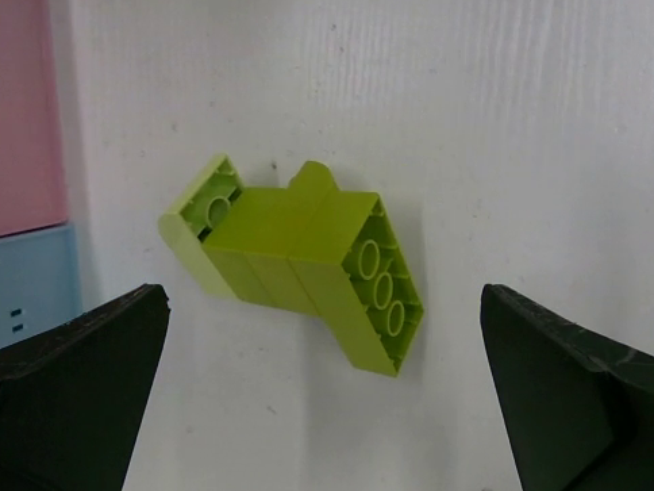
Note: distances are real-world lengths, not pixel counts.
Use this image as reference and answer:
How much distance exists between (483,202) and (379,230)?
1.94 inches

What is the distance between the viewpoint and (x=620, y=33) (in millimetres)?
177

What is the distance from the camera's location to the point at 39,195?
237 mm

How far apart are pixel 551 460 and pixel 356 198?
0.098 m

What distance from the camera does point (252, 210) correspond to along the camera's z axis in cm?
18.8

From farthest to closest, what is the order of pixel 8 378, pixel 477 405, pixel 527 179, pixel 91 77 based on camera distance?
pixel 91 77, pixel 477 405, pixel 527 179, pixel 8 378

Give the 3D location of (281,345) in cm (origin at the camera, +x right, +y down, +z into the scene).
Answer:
(-2.0, 4.4, 23.5)

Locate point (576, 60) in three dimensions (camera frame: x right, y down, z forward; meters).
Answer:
(0.088, -0.065, 0.182)

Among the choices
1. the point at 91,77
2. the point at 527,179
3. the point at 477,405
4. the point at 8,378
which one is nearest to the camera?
the point at 8,378

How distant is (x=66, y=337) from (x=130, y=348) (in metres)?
0.025

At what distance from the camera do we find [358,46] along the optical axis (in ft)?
0.662

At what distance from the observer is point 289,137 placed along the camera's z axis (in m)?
0.216

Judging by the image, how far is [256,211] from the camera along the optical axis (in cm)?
18.7

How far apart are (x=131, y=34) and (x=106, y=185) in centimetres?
6.8

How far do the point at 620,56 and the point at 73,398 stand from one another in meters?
0.193

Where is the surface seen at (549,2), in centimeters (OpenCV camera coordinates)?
(7.8, -8.5, 18.1)

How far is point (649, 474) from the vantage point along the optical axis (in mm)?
68

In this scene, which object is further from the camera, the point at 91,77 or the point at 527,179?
the point at 91,77

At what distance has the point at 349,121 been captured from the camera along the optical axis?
20.8cm

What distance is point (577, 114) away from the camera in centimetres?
18.5

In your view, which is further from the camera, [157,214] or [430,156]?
[157,214]

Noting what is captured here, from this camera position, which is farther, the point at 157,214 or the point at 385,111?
the point at 157,214

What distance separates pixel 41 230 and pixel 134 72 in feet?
0.269
